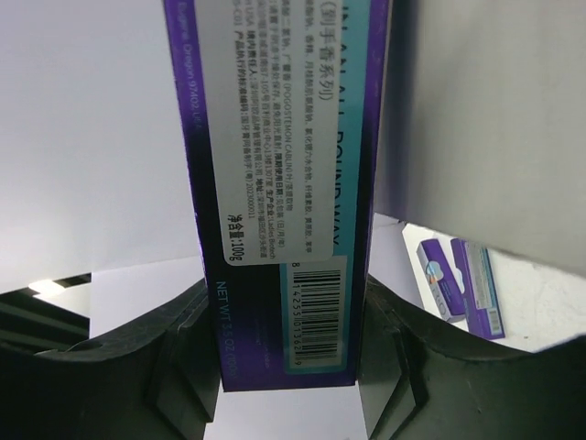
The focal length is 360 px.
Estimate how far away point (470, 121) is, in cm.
6.1
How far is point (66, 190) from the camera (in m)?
0.708
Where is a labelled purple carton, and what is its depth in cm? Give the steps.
Location: (442, 283)
Edge pixels: (426, 240), (457, 320)
Apparent size = √((457 − 426)² + (320 − 240)²) = 86 px
Actual size ≈ 19.0 cm
Distance from the camera = focal length × actual size ÷ apparent size = 360 × 19.0 ÷ 86 = 79.5 cm
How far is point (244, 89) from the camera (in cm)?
7.4
